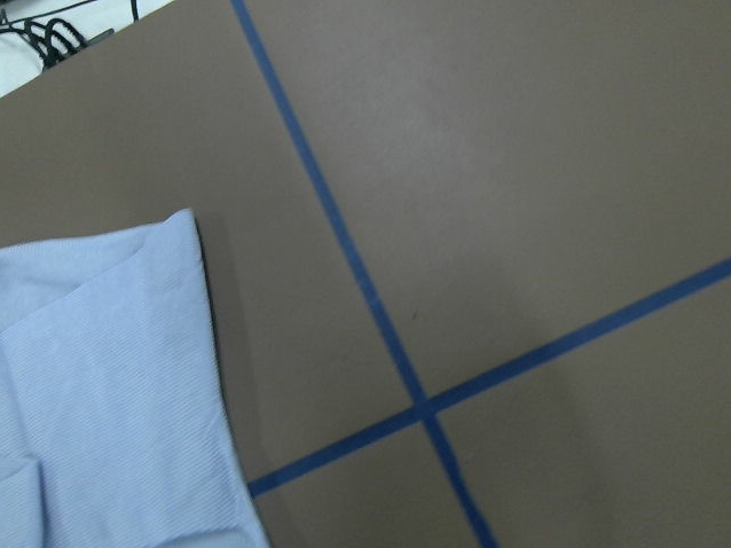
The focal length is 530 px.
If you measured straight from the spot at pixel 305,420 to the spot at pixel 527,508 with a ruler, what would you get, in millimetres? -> 146 mm.
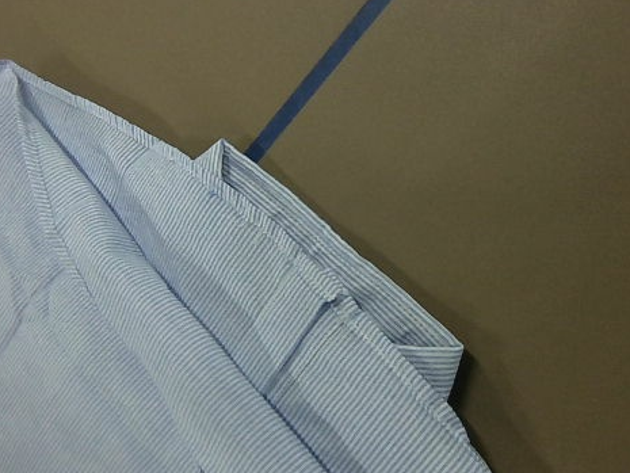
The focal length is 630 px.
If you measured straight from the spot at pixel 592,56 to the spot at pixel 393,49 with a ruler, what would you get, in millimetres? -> 90 mm.
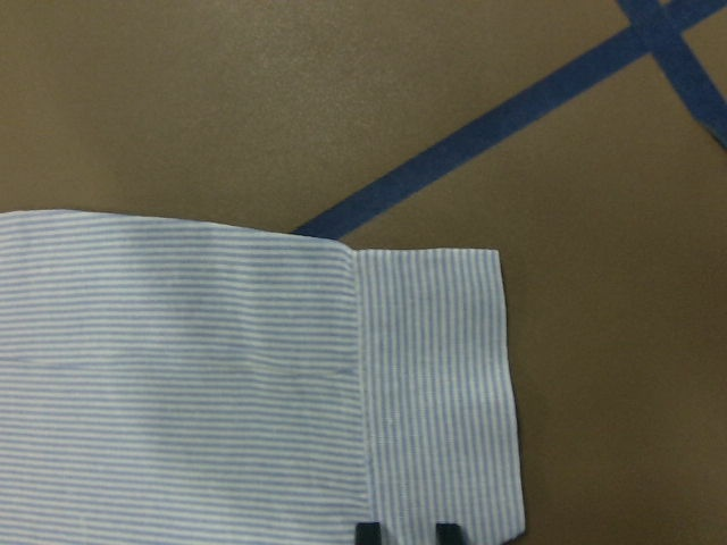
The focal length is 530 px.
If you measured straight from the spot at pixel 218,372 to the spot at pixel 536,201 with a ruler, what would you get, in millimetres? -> 116 mm.
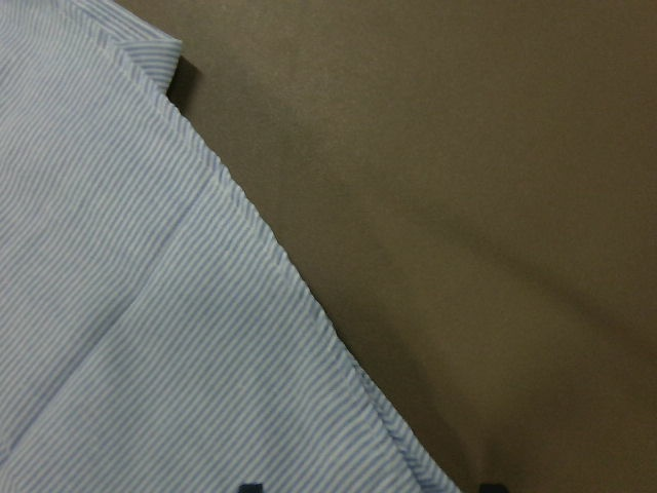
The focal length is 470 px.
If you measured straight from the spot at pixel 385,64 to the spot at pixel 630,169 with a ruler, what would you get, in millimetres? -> 91 mm.
